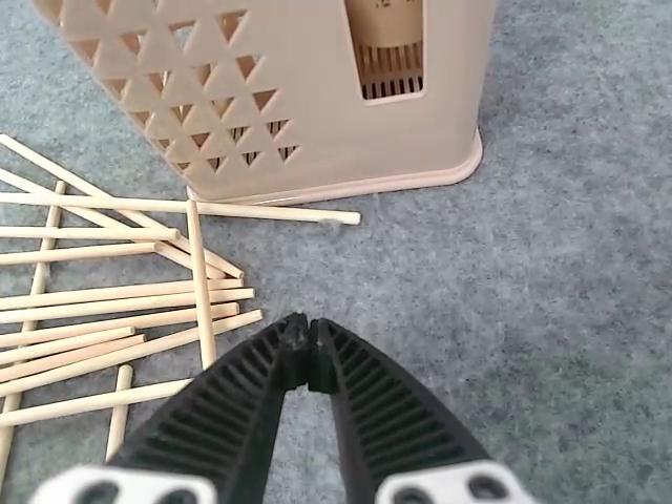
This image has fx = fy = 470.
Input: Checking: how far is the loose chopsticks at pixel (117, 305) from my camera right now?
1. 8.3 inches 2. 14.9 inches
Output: 1
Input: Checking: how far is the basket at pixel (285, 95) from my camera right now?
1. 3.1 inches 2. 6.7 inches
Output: 2
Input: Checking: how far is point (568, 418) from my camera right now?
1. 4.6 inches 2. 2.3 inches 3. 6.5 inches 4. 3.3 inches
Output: 3
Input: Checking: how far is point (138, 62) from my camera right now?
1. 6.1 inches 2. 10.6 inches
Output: 1
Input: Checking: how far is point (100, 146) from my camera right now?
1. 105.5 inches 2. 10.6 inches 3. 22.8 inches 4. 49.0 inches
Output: 2
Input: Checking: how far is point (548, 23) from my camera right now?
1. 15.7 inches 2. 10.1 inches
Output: 2
